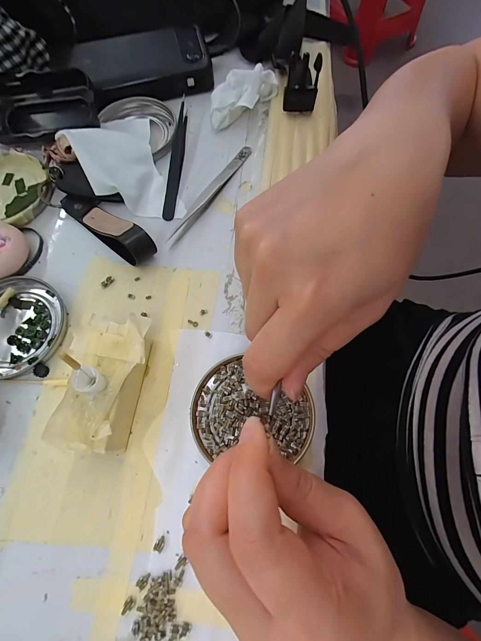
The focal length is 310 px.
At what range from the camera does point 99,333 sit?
0.647 feet

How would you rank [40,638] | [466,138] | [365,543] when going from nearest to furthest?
[365,543] < [40,638] < [466,138]

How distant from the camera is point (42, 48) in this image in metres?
0.306

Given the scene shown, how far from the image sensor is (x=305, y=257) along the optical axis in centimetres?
11.5

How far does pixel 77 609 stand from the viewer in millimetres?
174

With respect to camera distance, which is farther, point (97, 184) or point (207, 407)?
point (97, 184)

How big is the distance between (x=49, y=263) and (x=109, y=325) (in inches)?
4.16

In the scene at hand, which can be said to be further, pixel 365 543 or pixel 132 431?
pixel 132 431

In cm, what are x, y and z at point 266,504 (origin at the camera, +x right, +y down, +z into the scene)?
(0.9, 6.2, 10.3)

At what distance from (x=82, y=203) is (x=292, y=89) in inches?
8.46

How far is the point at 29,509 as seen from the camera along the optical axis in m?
0.194

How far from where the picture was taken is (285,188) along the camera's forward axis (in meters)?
0.143

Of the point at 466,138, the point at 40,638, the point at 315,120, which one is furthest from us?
the point at 315,120

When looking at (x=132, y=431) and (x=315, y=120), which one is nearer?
(x=132, y=431)

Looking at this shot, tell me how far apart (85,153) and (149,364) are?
0.612ft

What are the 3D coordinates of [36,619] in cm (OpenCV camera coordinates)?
(-11.8, 17.2, 17.4)

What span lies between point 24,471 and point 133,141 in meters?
0.279

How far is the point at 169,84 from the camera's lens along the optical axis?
0.302 m

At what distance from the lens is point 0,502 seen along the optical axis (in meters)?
0.195

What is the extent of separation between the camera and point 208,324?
233 millimetres

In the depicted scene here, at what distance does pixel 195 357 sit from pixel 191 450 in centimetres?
6.3

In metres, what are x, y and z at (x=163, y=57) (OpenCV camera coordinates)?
(-0.075, -0.258, 0.302)

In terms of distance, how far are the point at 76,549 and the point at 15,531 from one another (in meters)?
0.041
